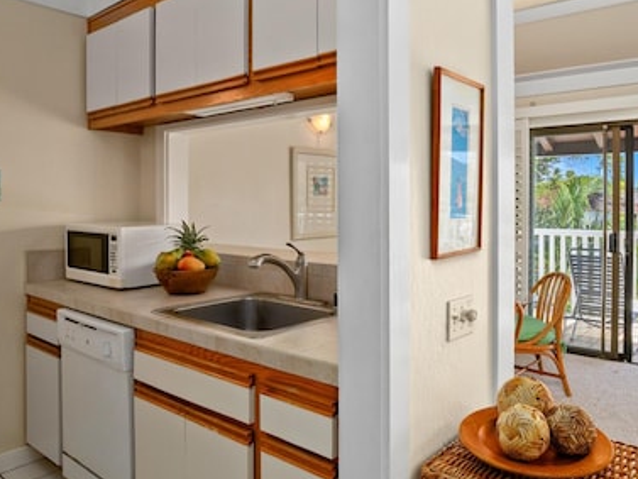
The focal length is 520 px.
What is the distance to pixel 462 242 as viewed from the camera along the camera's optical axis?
1.55 meters

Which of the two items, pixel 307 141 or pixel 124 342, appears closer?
pixel 124 342

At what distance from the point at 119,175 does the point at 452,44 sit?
2.50 m

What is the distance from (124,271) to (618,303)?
13.1 feet

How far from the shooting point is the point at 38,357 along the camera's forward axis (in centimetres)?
291

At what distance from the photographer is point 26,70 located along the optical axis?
2985 millimetres

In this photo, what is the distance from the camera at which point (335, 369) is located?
1404 mm

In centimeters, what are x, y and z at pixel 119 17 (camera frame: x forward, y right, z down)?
(292, -105, -120)

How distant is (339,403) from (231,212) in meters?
1.99

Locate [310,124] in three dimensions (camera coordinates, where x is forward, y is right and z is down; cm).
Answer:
(318, -4, -71)

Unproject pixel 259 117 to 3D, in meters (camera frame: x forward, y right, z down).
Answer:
(2.53, -0.27, -0.59)

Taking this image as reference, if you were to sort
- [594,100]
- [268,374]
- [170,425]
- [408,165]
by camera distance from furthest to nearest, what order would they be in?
1. [594,100]
2. [170,425]
3. [268,374]
4. [408,165]

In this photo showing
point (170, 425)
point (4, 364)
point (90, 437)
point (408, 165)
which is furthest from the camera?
point (4, 364)

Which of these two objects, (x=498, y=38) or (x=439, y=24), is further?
(x=498, y=38)

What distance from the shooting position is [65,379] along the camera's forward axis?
2.64m

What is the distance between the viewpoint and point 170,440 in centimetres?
198

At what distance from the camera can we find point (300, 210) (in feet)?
10.3

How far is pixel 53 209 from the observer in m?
3.14

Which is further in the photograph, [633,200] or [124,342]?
[633,200]

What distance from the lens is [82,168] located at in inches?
127

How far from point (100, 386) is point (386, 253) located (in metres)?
1.63

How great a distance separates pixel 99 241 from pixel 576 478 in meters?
2.45

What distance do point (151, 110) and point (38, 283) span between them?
46.2 inches
